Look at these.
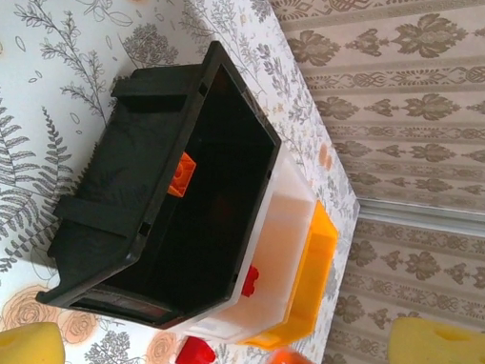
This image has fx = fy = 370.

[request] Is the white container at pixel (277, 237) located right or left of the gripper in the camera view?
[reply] Right.
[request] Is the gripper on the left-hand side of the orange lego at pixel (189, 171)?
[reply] No.
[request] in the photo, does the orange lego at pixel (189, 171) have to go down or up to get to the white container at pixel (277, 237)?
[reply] Down.
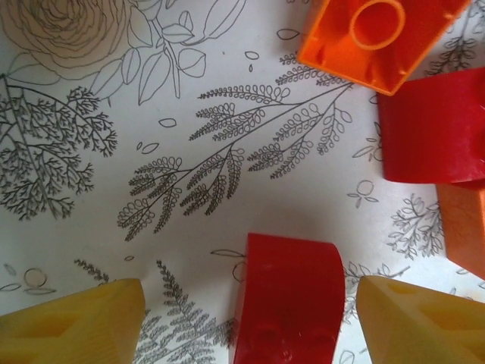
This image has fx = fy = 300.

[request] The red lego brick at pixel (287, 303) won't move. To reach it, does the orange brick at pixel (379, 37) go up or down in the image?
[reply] Down.
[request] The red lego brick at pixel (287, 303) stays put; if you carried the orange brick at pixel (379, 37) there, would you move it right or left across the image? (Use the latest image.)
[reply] Left.
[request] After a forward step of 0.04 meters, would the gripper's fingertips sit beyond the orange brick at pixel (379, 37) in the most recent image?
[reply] Yes.
